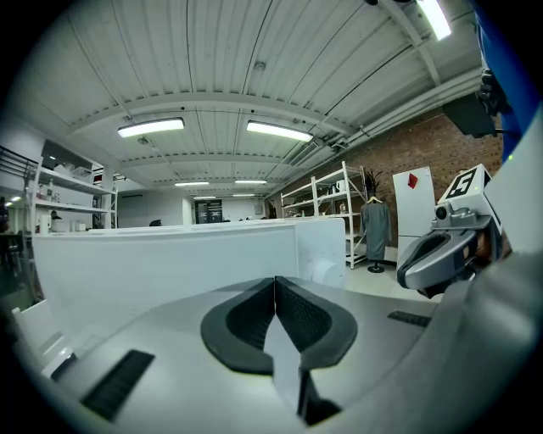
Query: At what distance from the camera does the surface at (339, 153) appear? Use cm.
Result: 277.1 centimetres
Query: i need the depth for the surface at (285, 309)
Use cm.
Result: 8.5 centimetres
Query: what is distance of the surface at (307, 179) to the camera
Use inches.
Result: 154.1 inches
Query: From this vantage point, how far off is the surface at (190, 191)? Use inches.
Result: 148.3 inches
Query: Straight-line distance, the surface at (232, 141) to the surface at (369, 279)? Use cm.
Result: 379.0 centimetres
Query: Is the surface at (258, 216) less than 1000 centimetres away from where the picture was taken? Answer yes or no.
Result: Yes
